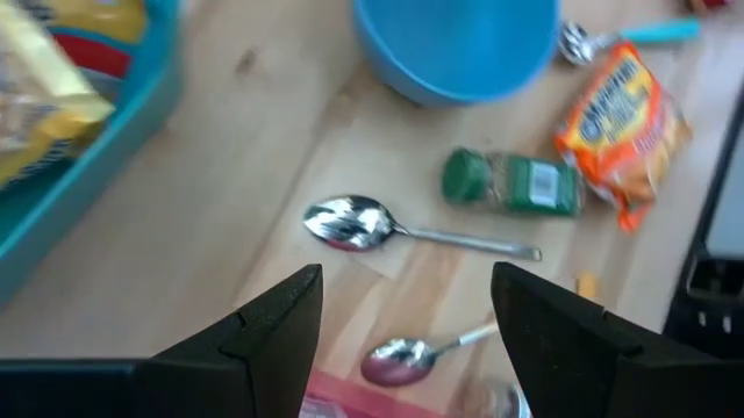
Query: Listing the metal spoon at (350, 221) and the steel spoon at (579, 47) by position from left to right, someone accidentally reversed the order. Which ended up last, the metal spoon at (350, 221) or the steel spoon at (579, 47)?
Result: The metal spoon
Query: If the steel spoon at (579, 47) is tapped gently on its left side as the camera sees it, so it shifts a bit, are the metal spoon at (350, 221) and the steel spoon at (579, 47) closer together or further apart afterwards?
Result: Further apart
